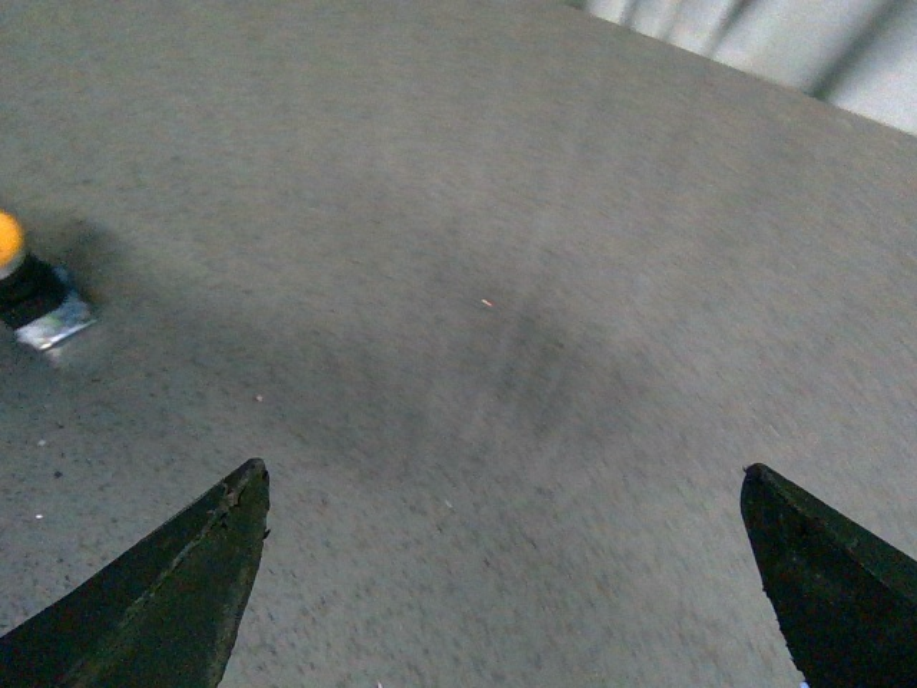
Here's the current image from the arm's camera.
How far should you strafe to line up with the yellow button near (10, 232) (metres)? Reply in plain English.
The left-right offset of the yellow button near (10, 232) with respect to the end effector is 0.209 m left.

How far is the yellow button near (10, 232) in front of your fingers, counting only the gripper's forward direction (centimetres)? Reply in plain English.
The axial distance from the jaws to the yellow button near (10, 232) is 16.9 cm.

